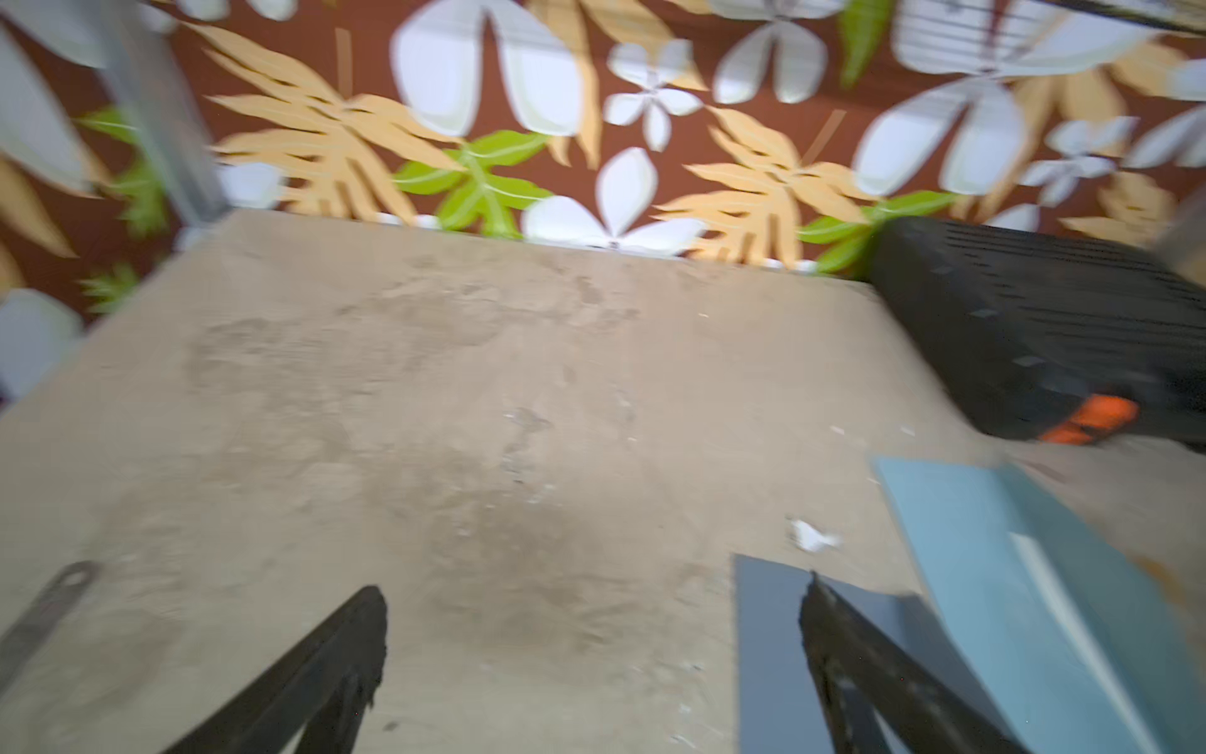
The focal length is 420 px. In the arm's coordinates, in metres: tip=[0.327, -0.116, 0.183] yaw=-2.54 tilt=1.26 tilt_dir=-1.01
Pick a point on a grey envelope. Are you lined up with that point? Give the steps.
Grey envelope: pixel (764, 653)
Where the gripper would land if lowered straight down: (548, 731)
Gap right in the picture ≈ 0.126 m
Gap up in the picture ≈ 0.036 m
Picture right, in the arm's axes = (cos(yaw), sin(yaw)) = (cos(-2.54), sin(-2.54)) = (-0.824, -0.566)
Picture up, in the arm's axes = (-sin(yaw), cos(yaw)) = (0.566, -0.824)
Move = gap right × picture right + gap up × picture up = 0.126 × (-0.824, -0.566) + 0.036 × (0.566, -0.824) = (-0.083, -0.101) m
New position = tip + move = (0.327, -0.116) + (-0.083, -0.101) = (0.244, -0.217) m
Length of the move = √((-0.083)² + (-0.101)²) = 0.131 m
Lined up (within 0.02 m)? 0.131 ≥ 0.02, so no
